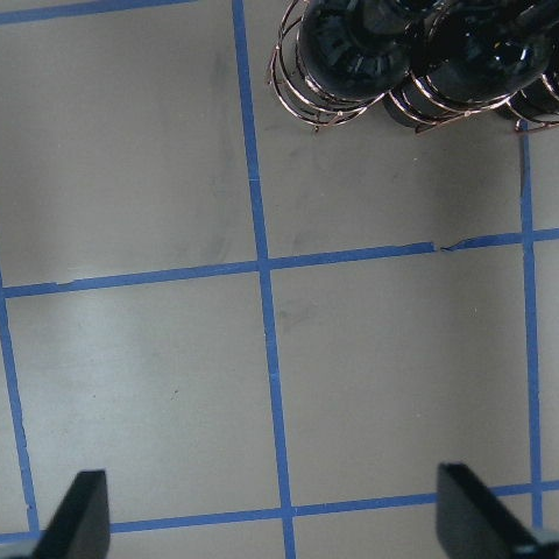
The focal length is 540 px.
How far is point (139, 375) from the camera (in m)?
0.501
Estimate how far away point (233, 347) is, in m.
0.496
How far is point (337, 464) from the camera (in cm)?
50.9
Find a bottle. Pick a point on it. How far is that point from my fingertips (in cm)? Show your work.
Where the fingertips would meet: at (269, 478), depth ≈ 16.0 cm
Bottle: at (488, 47), depth ≈ 30.2 cm
Ahead = object depth - fingertip depth = 30.2 - 16.0 = 14.2 cm
Right of the fingertips ≈ 13.3 cm
Down from the fingertips ≈ -18.9 cm
Straight-line distance = √(ahead² + right² + down²) = √(14.2² + 13.3² + (-18.9)²) = 27.1 cm
